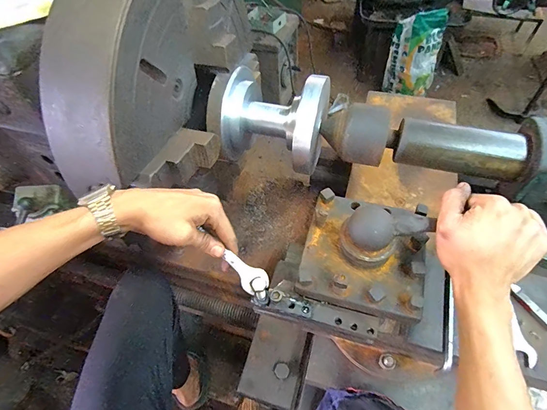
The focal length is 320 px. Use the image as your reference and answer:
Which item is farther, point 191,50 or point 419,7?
point 419,7

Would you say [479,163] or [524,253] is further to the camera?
[479,163]

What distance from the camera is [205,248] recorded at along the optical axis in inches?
13.97

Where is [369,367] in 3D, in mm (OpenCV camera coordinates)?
(137, 231, 457)

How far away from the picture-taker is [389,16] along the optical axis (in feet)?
6.741

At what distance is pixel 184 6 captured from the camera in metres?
0.457

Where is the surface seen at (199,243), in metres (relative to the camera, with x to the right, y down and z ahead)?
(-0.080, 0.042, 0.346)

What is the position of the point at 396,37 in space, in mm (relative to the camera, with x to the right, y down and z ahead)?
(734, -1001, 1921)

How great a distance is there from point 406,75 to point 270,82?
0.882 metres

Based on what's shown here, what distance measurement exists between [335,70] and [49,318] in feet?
7.405

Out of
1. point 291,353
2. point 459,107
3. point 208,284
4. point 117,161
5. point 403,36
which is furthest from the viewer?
point 459,107

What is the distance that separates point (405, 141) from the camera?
49.7 centimetres

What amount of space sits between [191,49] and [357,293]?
16.79 inches

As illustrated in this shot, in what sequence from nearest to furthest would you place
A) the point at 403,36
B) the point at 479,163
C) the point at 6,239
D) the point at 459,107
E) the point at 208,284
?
the point at 6,239, the point at 479,163, the point at 208,284, the point at 403,36, the point at 459,107

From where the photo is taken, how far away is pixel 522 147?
0.456 metres

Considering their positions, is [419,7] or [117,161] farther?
[419,7]

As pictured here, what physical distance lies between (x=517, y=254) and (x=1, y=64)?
2.183 feet

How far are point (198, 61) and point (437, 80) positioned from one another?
2326mm

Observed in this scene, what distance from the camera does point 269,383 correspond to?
514 millimetres

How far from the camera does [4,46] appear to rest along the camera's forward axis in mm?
435

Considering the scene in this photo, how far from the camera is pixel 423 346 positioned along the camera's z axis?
40.2 cm

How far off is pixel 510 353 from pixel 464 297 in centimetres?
5.5

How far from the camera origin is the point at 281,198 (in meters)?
0.902
